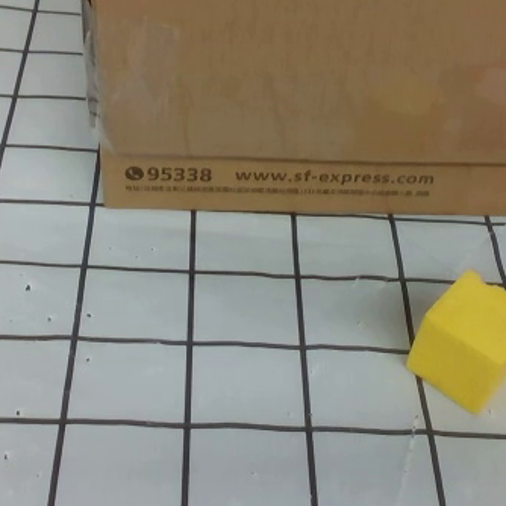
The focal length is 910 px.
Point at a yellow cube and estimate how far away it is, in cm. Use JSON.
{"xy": [477, 331], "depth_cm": 36.7}
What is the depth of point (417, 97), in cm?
39.9
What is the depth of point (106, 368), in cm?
38.6
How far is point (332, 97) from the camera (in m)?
0.396
